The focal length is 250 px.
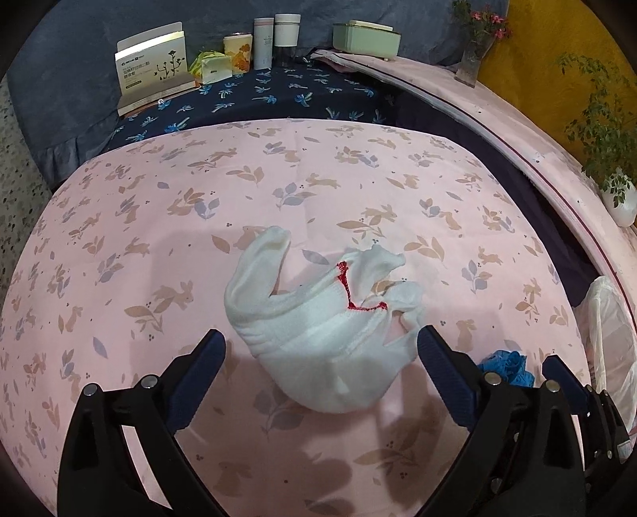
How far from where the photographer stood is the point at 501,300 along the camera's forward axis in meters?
0.15

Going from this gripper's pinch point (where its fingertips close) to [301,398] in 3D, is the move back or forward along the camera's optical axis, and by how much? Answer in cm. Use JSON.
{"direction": "back", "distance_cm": 3.1}

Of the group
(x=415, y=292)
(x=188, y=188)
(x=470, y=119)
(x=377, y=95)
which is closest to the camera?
(x=415, y=292)

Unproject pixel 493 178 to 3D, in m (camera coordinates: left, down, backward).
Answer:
(-0.241, -0.110, -0.263)

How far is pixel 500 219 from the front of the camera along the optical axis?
20.5 centimetres

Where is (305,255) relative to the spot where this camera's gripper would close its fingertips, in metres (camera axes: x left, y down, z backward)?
(0.009, -0.037, -0.032)

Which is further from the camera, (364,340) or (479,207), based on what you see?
(479,207)

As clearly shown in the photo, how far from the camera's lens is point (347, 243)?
170 mm

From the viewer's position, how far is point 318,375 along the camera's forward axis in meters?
0.10

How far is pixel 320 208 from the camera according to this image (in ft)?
0.61

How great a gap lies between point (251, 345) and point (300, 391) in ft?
0.11

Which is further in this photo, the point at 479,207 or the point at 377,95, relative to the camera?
the point at 377,95

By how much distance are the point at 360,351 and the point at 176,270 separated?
12.5cm

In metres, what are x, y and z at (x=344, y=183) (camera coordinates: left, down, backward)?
(-0.022, -0.066, -0.208)

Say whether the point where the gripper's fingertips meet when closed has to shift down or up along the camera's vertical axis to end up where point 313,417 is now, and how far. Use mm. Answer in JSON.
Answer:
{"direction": "down", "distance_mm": 46}

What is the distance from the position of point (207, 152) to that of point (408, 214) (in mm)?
210

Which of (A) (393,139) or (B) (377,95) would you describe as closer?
(A) (393,139)

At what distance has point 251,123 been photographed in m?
0.27

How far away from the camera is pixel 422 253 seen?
0.561 feet

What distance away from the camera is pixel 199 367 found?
0.08 metres

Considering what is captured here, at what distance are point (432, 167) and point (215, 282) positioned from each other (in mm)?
250

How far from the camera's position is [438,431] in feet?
0.33

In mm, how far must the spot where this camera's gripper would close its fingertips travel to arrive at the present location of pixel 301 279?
32

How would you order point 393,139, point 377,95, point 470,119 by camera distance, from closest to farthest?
point 393,139 < point 470,119 < point 377,95

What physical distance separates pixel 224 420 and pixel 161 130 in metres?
0.45

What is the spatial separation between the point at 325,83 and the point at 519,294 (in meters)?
0.62

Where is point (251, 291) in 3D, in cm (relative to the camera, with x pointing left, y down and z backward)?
(3.4, 1.7, -11.9)
